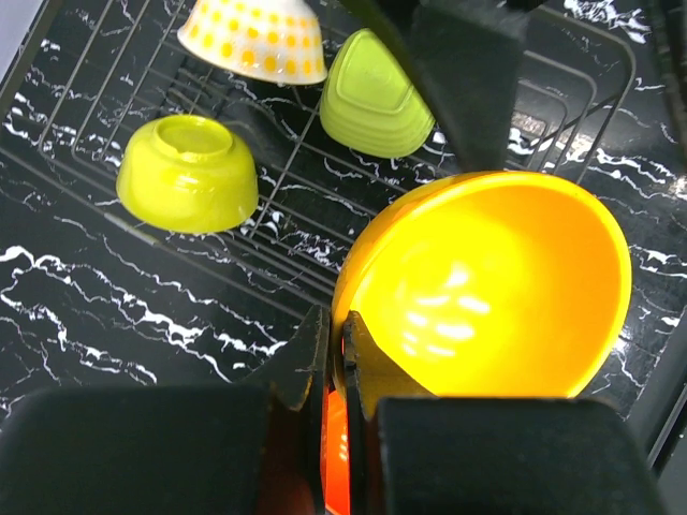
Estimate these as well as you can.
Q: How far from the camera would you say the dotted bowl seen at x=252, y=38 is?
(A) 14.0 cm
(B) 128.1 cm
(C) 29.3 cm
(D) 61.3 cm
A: C
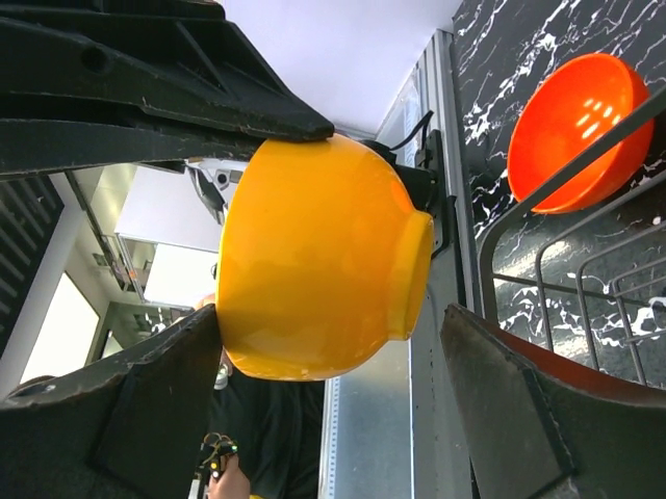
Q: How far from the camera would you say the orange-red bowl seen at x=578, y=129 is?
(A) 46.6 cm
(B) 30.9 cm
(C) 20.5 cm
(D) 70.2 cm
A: B
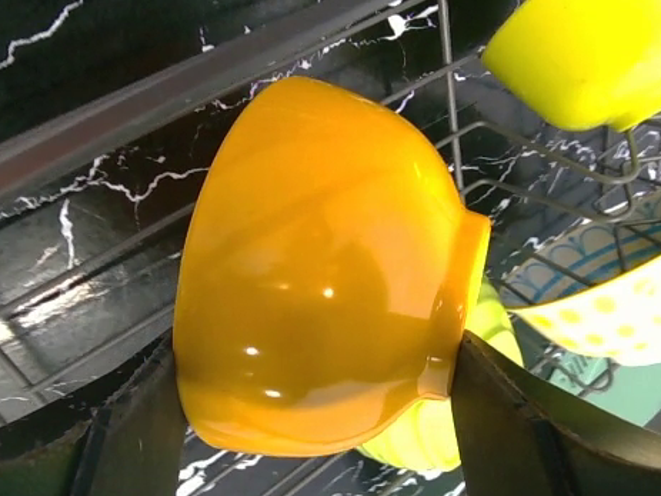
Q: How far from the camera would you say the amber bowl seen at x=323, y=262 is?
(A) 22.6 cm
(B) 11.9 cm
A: B
